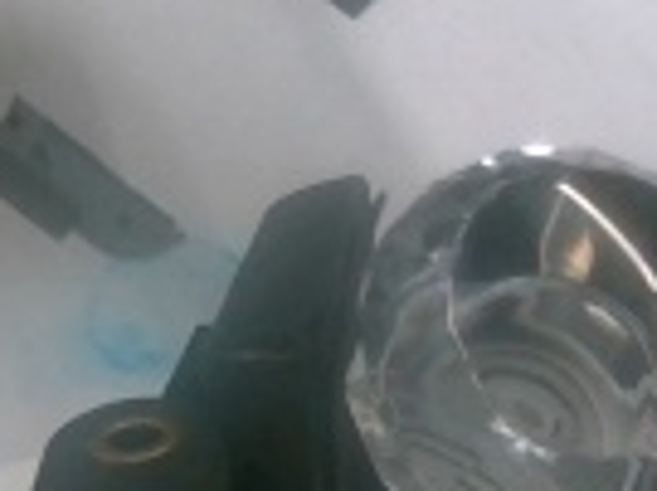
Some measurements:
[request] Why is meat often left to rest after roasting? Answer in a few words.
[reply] So it keeps its juices
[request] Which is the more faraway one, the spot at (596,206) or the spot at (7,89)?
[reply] The spot at (7,89)
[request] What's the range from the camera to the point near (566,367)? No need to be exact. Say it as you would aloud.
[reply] Eight centimetres
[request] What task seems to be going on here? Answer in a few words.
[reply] Handling a clear, rounded object
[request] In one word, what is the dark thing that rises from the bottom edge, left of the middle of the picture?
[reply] Gripper
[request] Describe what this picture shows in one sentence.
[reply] A blurry close-up of a dark gripper beside a shiny, clear, rounded object, with a pale surface behind them that has a faint blue mark and a grey piece on it.
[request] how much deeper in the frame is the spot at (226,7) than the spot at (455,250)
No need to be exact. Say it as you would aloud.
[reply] Twenty-eight centimetres
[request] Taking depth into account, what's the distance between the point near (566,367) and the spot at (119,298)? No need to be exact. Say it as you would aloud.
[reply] Twenty-two centimetres
